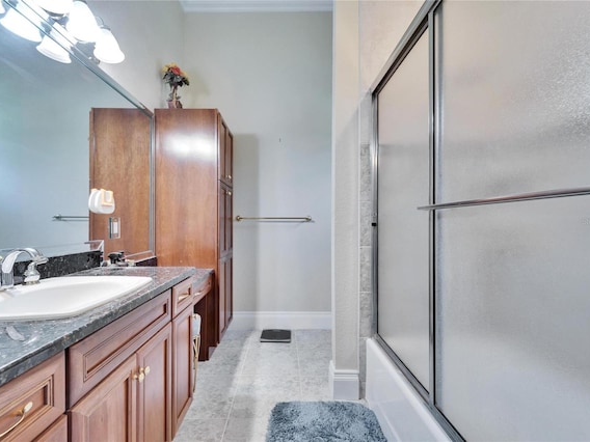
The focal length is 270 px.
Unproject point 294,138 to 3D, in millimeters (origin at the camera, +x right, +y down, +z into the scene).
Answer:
(-12, -797, 2640)

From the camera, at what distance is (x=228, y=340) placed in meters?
2.36

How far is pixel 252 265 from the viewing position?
264 centimetres

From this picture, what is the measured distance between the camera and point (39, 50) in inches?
43.9

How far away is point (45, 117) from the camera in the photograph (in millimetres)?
1150

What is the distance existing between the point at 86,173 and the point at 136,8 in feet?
4.25

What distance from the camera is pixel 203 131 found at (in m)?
2.02

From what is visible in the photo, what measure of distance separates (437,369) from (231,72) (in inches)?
109

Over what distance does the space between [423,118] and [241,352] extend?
2.02m

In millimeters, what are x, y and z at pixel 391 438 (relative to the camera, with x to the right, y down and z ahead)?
(428, 977, 1242)

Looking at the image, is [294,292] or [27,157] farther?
[294,292]

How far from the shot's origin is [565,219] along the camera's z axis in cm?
59

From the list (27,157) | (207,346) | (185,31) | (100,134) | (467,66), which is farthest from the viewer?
(185,31)

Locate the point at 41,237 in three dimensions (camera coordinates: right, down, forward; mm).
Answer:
(-1086, 69, 1132)

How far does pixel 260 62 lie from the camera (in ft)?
8.61

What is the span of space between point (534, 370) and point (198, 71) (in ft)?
9.88

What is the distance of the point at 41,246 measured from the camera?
3.69 feet

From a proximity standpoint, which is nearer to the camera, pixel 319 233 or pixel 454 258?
pixel 454 258

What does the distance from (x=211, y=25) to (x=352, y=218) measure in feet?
7.83

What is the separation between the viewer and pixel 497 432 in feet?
2.40

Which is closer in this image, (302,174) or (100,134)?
(100,134)

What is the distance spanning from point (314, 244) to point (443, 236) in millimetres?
1731

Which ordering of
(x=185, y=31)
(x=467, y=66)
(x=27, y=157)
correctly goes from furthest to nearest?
1. (x=185, y=31)
2. (x=27, y=157)
3. (x=467, y=66)
